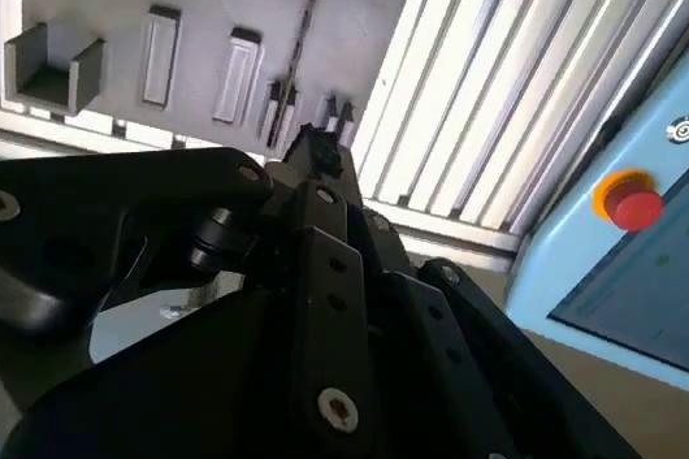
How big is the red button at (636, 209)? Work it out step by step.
True size: about 3.0 cm
Edges: (623, 183), (645, 228)
Size in the image = sqrt((645 - 623)^2 + (228 - 183)^2) = 50 px
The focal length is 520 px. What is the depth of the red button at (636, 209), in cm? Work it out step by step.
Distance from the camera = focal length * true size / size in the image = 520 * 3.0 / 50 = 31.2 cm
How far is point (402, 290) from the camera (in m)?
0.09
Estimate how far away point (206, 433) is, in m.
0.06
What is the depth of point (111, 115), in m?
0.32
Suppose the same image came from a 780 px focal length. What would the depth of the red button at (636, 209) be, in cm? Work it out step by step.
Distance from the camera = focal length * true size / size in the image = 780 * 3.0 / 50 = 46.8 cm
